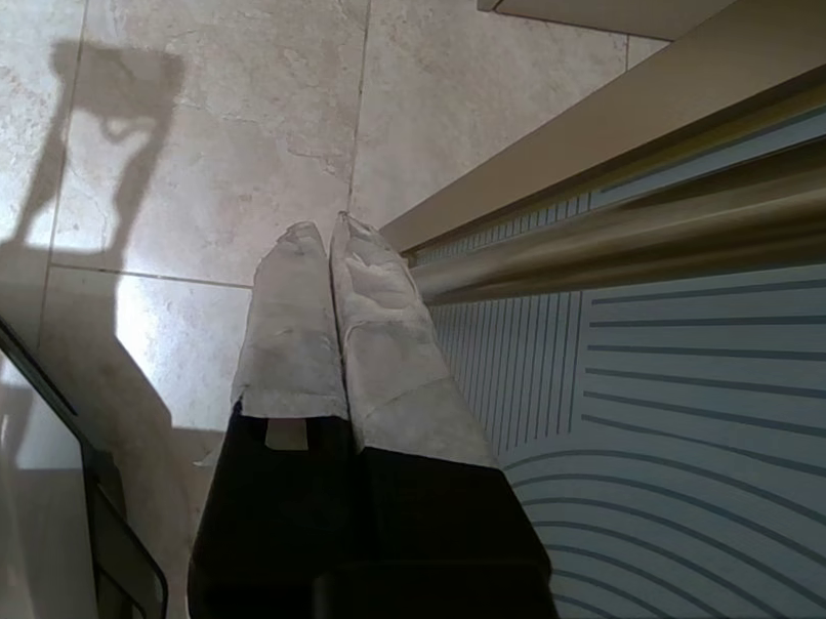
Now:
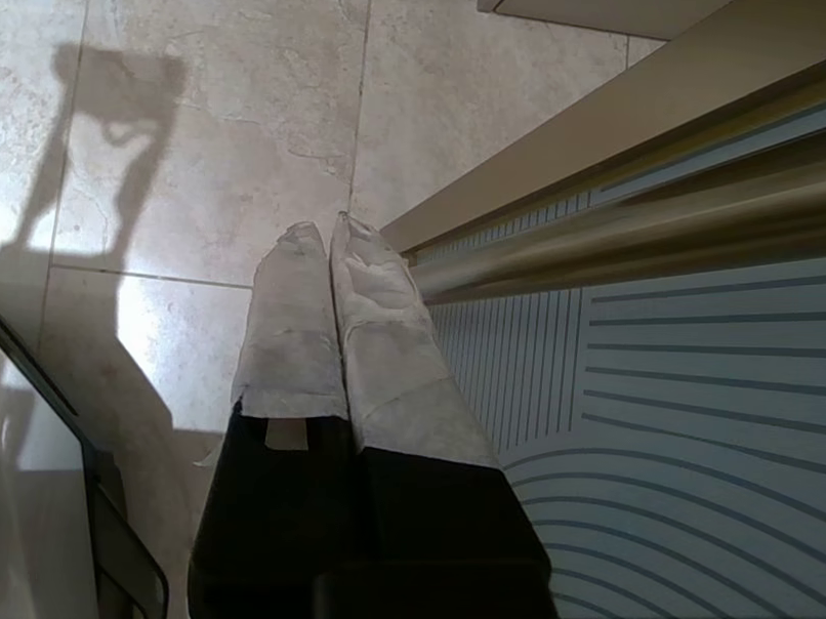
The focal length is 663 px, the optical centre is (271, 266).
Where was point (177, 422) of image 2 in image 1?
[176, 422]
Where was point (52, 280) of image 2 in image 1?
[51, 279]
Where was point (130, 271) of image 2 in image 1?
[129, 270]
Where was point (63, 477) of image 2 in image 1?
[61, 476]
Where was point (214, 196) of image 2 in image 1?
[213, 195]
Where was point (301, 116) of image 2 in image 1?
[301, 115]
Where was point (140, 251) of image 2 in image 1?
[139, 250]
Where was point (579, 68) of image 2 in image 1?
[579, 67]
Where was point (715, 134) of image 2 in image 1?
[715, 136]
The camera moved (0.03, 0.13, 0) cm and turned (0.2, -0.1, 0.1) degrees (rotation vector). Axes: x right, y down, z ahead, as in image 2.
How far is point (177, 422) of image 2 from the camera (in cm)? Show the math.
In image 1: (176, 422)
Lens distortion: small
Without the rotation = (176, 422) rotated by (-0.2, 0.1, -0.1) degrees = (177, 425)
Parallax in y = 425 - 422 = 3 px, too small to triangulate
Estimated depth ≈ 73.9 cm
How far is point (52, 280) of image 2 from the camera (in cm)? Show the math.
In image 1: (51, 279)
Lens distortion: small
Without the rotation = (51, 279) rotated by (-0.2, 0.1, -0.1) degrees = (52, 282)
Parallax in y = 282 - 280 = 2 px, too small to triangulate
Estimated depth ≈ 74.4 cm
